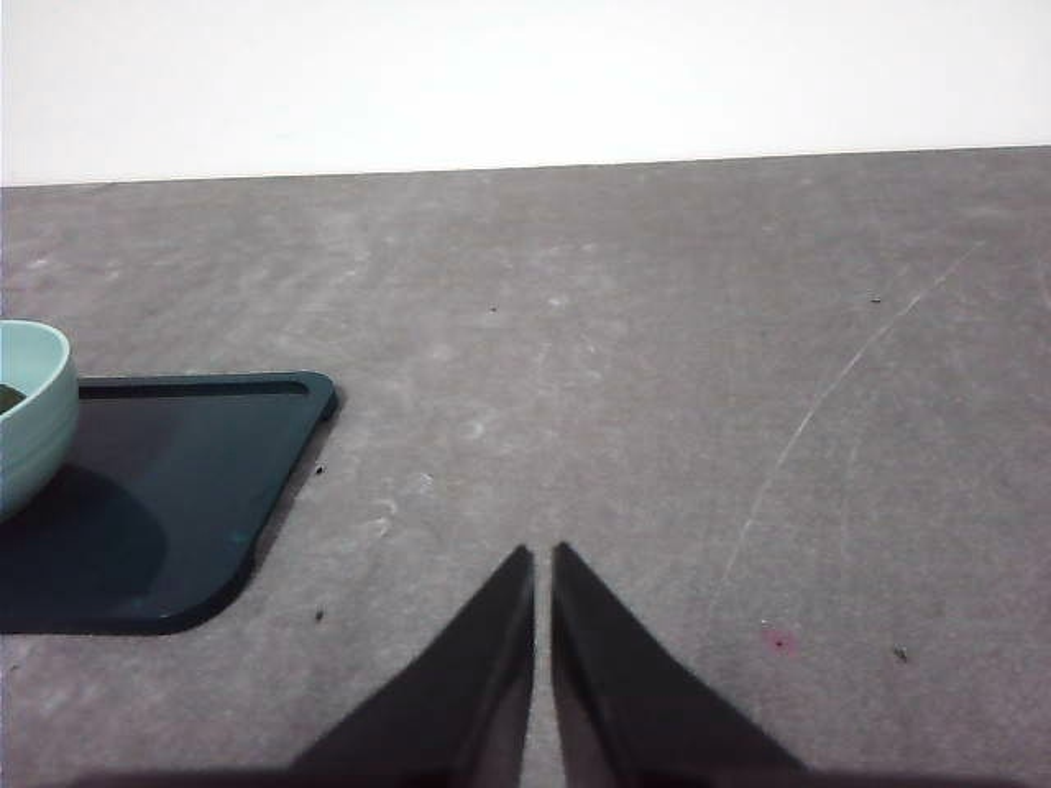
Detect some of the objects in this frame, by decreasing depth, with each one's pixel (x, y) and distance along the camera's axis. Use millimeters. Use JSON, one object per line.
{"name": "black tray", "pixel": [163, 496], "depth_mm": 319}
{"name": "light green bowl", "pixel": [36, 434], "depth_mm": 285}

